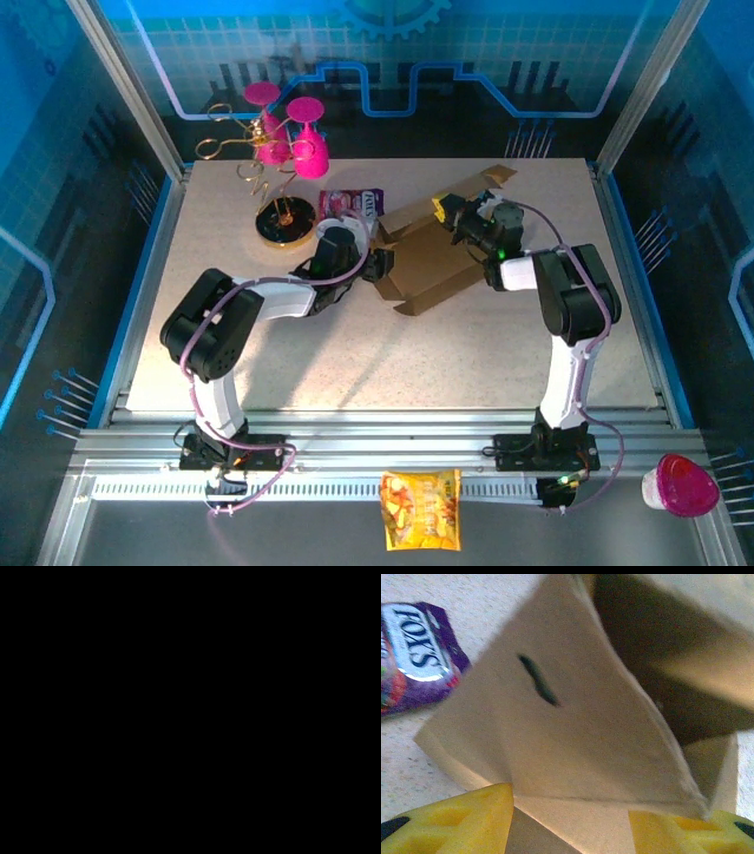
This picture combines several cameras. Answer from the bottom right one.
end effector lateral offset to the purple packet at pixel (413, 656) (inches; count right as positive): -5
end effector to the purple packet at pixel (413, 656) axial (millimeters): 108
